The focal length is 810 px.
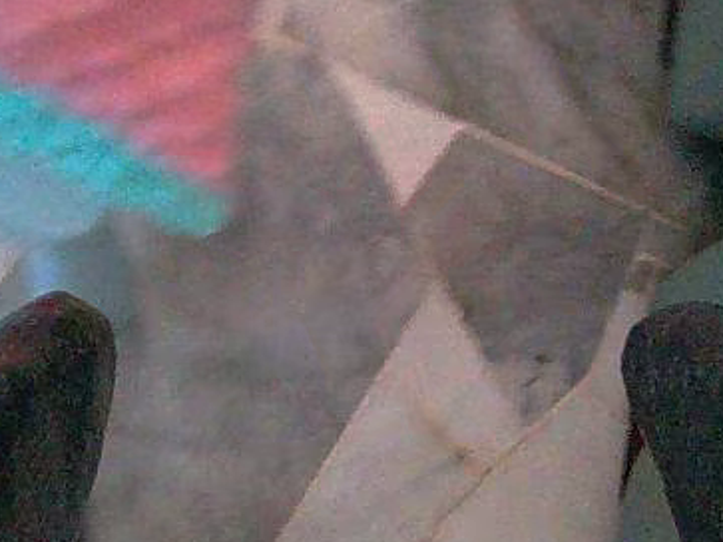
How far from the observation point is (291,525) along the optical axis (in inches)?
27.76

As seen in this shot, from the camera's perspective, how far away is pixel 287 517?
2.315ft

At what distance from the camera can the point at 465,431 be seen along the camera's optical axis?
0.78 metres

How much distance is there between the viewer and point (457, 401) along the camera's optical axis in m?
0.78

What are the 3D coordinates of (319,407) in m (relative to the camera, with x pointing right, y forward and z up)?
(-0.037, 0.731, -0.124)

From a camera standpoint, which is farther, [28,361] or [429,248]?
[429,248]

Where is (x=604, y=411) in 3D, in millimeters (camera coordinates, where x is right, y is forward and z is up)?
(242, 828, -141)

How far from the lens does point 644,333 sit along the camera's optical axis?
101 millimetres

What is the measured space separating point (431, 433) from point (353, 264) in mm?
173

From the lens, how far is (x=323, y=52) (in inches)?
31.39

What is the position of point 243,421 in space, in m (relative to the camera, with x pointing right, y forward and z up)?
(-0.102, 0.707, -0.132)

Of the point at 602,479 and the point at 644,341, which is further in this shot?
the point at 602,479

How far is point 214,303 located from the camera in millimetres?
715

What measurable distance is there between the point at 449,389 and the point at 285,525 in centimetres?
19.8

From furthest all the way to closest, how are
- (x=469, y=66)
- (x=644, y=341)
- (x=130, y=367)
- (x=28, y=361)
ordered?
(x=469, y=66)
(x=130, y=367)
(x=644, y=341)
(x=28, y=361)

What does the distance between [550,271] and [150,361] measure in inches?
15.98

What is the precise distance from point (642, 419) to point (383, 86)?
0.74m

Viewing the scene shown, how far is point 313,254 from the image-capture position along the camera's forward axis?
756 millimetres

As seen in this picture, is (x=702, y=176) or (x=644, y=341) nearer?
(x=644, y=341)

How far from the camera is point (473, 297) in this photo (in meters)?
0.80

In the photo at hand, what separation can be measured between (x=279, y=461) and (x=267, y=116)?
12.50 inches

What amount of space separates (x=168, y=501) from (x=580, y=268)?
0.47 meters

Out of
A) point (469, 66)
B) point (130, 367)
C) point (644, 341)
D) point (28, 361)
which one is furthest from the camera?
point (469, 66)
